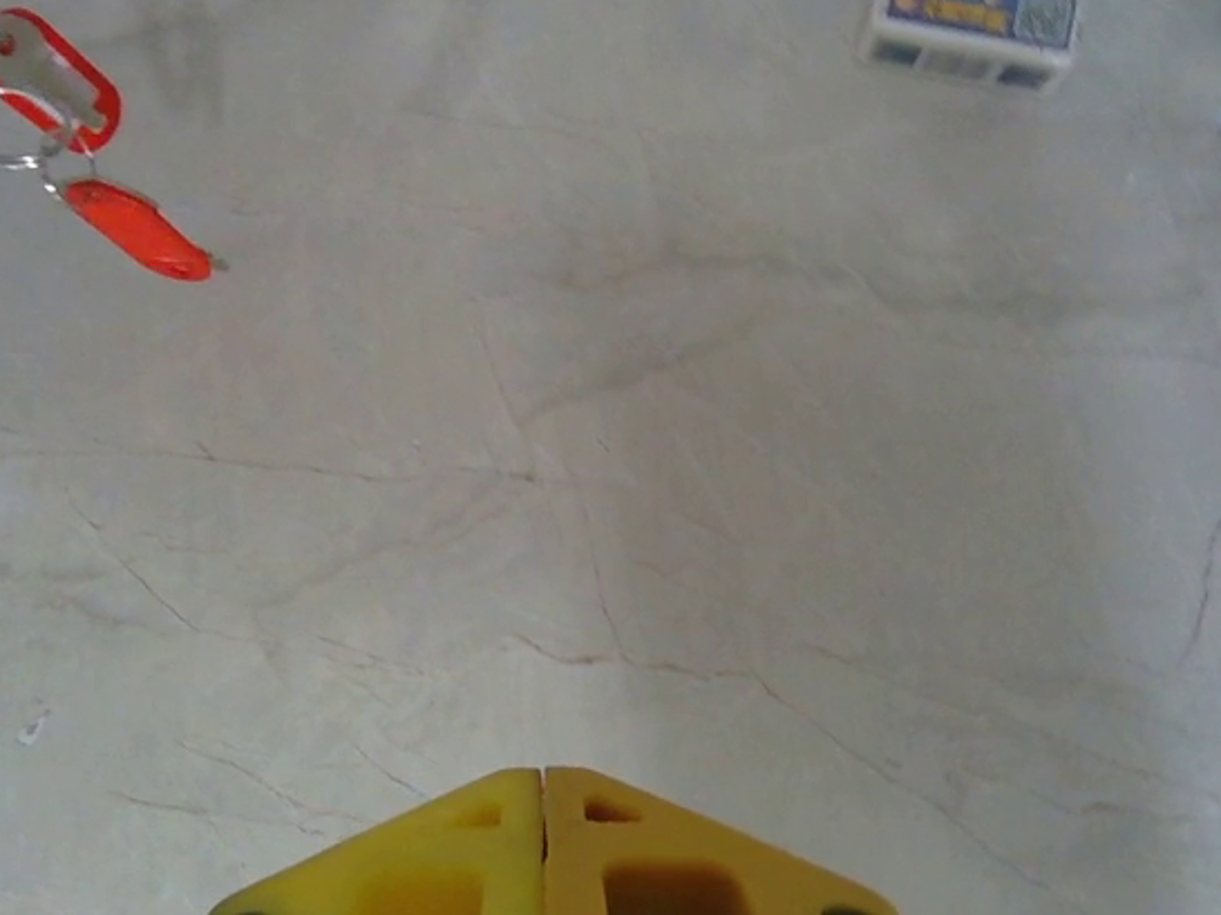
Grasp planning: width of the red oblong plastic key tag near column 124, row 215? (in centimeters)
Approx. 1.5 cm.
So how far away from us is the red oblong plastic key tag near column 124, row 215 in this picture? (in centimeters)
Approx. 22.4 cm.
